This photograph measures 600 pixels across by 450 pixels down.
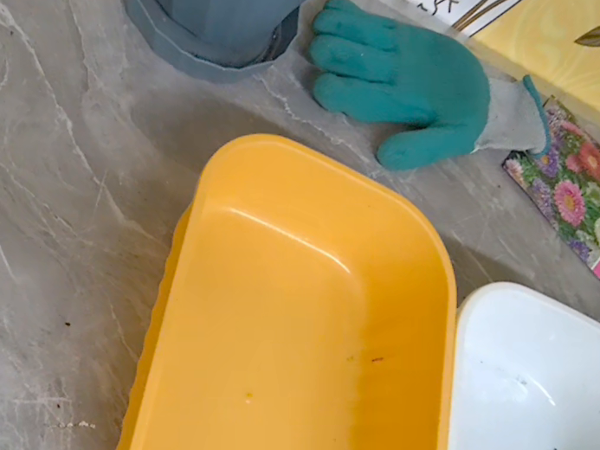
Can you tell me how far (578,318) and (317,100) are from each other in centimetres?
20.8

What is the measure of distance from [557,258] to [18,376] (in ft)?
1.412

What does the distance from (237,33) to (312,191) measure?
114 mm

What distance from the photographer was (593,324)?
432mm

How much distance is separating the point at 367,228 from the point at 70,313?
0.189 m

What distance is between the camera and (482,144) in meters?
0.534

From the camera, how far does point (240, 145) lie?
1.071 feet

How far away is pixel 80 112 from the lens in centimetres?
35.1

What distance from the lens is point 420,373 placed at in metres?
0.358

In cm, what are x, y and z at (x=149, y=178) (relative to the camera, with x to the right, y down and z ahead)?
(-9.4, -2.8, 36.2)

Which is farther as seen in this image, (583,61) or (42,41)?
(583,61)

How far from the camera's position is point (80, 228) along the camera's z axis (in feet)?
1.063

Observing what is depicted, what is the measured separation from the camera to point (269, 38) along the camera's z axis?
1.431ft

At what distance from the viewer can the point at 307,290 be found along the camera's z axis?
15.57 inches

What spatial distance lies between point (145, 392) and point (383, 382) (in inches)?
6.65

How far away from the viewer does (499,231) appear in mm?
521

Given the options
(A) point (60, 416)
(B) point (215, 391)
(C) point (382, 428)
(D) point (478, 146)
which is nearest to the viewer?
(A) point (60, 416)

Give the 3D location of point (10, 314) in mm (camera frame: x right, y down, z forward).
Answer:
(-153, 44, 284)

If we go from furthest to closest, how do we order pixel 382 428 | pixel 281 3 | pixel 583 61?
pixel 583 61
pixel 281 3
pixel 382 428

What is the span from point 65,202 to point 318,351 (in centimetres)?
18.0

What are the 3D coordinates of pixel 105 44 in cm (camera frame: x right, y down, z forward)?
(-12.7, -11.3, 37.8)

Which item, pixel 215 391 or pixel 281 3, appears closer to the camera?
pixel 215 391

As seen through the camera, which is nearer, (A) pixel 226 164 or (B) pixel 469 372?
(A) pixel 226 164
